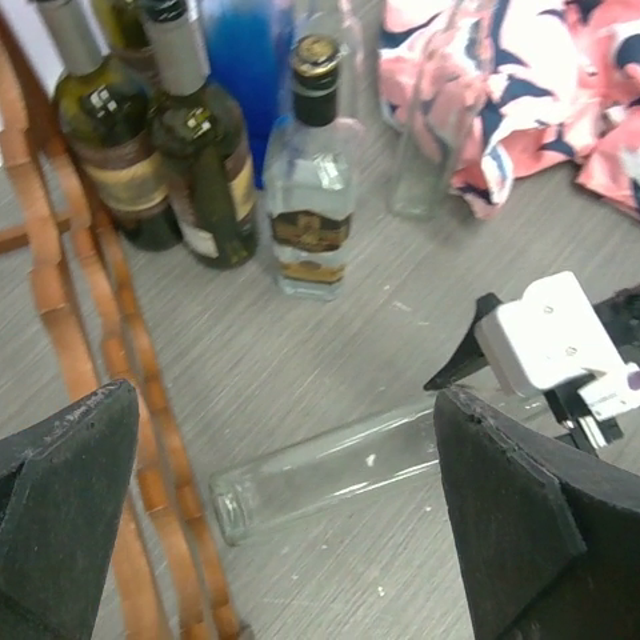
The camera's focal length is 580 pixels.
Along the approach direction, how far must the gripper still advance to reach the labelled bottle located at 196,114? 11.4 in in the pointing direction.
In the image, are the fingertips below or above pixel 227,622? The fingertips appear above pixel 227,622 in the image.
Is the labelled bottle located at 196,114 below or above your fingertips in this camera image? The labelled bottle located at 196,114 appears above the fingertips in the camera image.
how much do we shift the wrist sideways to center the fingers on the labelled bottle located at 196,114 2.6 in to the left or so.
